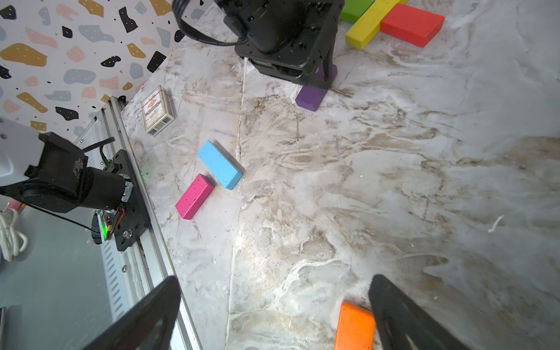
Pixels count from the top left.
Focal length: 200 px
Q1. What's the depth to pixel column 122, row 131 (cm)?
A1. Depth: 45.5 centimeters.

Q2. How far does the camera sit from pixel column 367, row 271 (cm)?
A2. 19.0 centimeters.

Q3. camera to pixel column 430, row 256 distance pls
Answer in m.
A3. 0.175 meters, roughly.

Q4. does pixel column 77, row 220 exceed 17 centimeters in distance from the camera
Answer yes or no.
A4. yes

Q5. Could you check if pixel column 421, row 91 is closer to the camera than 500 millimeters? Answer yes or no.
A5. yes

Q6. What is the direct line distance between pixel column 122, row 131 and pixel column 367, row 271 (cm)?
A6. The distance is about 54.8 centimeters.

